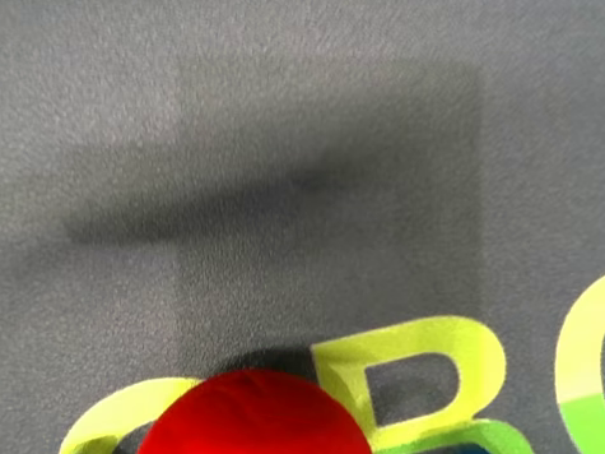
Query: How far away does pixel <19, 293> sit from the point where this was shot in cm?
Result: 9.8 centimeters
Query: What's the range from the camera to pixel <13, 379> in cm?
Result: 9.7 centimeters
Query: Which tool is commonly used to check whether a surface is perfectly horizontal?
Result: A spirit level.
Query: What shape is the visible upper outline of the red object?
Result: The visible upper outline of the red object is rounded, like a dome.
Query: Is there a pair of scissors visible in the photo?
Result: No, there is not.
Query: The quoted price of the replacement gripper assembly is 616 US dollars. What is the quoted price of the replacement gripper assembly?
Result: The quoted price of the replacement gripper assembly is 616 US dollars.
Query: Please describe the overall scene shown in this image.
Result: The image shows a close view of a grey, finely textured surface with soft shadows across it. Large printed lettering in yellow and green runs along the lower part of the view. A smooth, bright red object is partly visible at the bottom edge.
Query: What's the camera depth reading for the finely grained grey mat seen at <301, 77> in cm?
Result: 10.2 centimeters
